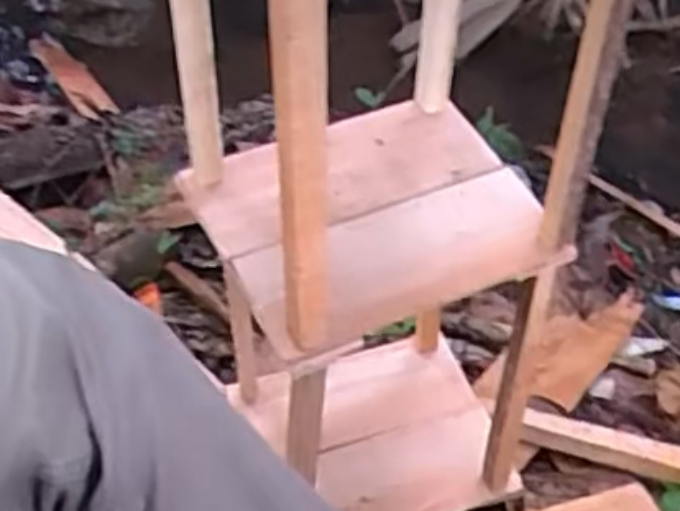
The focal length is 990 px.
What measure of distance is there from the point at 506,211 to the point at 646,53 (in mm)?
1297

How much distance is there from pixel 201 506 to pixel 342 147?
1.298ft

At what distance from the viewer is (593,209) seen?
53.50 inches

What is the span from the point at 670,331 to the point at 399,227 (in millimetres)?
549

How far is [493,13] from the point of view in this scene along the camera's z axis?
190.0 cm

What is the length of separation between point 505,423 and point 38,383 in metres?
0.57

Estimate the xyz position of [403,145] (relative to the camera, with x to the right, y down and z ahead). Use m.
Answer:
(0.053, -0.091, 0.818)

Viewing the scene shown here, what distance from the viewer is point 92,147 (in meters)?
1.39

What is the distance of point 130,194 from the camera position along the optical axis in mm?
1332

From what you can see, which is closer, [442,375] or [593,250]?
[442,375]

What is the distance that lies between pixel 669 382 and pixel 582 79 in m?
0.60

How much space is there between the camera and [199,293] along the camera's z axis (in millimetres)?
1194

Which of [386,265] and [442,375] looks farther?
[442,375]

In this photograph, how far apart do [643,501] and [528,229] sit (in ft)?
1.28

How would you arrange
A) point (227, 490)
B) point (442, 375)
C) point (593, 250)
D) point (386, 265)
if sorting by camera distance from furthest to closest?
point (593, 250), point (442, 375), point (386, 265), point (227, 490)

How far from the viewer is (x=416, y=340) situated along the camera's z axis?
1095 millimetres

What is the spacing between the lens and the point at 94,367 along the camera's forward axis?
427mm

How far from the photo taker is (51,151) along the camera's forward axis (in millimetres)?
1384

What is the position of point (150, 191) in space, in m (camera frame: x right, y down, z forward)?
(-0.244, -0.084, 1.314)

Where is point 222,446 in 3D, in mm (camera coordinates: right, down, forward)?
(-55, 91, 486)

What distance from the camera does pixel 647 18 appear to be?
1972 mm

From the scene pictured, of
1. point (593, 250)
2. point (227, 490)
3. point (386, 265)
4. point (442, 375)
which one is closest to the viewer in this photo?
point (227, 490)
